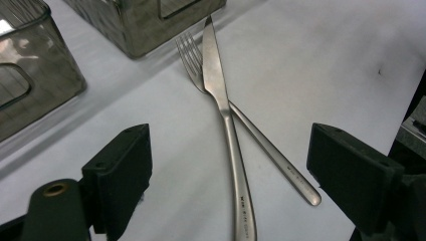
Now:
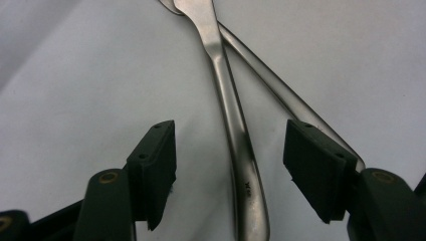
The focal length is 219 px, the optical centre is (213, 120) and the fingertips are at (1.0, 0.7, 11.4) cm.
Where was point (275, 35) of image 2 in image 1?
[262, 112]
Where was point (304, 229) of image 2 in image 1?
out of view
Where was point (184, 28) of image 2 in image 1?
[208, 101]
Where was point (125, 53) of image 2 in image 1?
[169, 109]
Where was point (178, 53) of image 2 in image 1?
[202, 113]
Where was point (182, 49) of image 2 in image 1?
[205, 111]
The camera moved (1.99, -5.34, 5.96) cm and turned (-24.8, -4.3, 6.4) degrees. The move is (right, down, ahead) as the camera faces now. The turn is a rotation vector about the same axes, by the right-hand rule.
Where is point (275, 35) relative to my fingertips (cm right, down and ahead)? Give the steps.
Same point in image 1: (262, 112)
Lens distortion: small
With the camera's turn undone = (262, 112) rotated by (24.8, 4.3, -6.4) degrees = (280, 0)
Shift in y = 0 - 35 = -35 px
Pixels from centre = 0 - 120 = -120 px
Depth = (focal length · move down - pixels from centre · move ahead) / shift = (219 · (-5.34) - (-120) · 5.96) / (-35) = (-1169.46 - (-715.2)) / (-35) = -454.26 / (-35) = 13.0 cm
Right of the camera = (x - centre x) · depth / focal length = (275 - 213) · 13.0 / 219 = 3.7 cm
Down from the camera = (y - centre y) · depth / focal length = (35 - 120) · 13.0 / 219 = -5.0 cm
From the fingertips = (right, down, depth) - fingertips = (3.7, -5.0, 13.0) - (1.0, 0.7, 11.4) = (2.7, -5.7, 1.6) cm
Between the fingers? no
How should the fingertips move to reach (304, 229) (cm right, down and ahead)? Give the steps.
Same point in image 1: out of view, so can't triangulate
Estimated depth ≈ 12.3 cm
Right of the camera = (x - centre x) · depth / focal length = (304 - 213) · 12.3 / 219 = 5.1 cm
Down from the camera = (y - centre y) · depth / focal length = (229 - 120) · 12.3 / 219 = 6.1 cm
From the fingertips = (right, down, depth) - fingertips = (5.1, 6.1, 12.3) - (1.0, 0.7, 11.4) = (4.1, 5.4, 0.9) cm
Between the fingers? no
